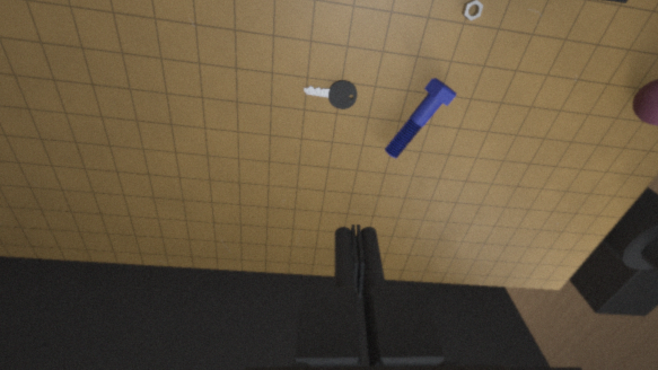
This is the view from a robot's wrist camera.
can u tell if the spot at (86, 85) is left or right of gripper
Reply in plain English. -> For alignment with the spot at (86, 85), the direction of travel is left.
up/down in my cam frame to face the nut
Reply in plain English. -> In the camera picture, the jaws need to travel toward the nut by going up.
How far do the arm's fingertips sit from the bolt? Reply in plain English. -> From the end effector fingertips to the bolt it is 175 millimeters.
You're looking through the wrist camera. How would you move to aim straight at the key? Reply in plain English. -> Centering the claw on the key means moving it 5 millimeters to the left and 7 millimeters up.
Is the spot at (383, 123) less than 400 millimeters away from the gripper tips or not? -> yes
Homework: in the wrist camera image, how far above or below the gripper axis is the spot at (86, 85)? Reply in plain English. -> The up/down offset of the spot at (86, 85) from the tool axis, in the end effector's frame, is 17 millimeters up.
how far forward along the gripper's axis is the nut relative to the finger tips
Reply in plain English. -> The nut lies ahead of the gripper tips, along the gripper axis, by 175 millimeters.
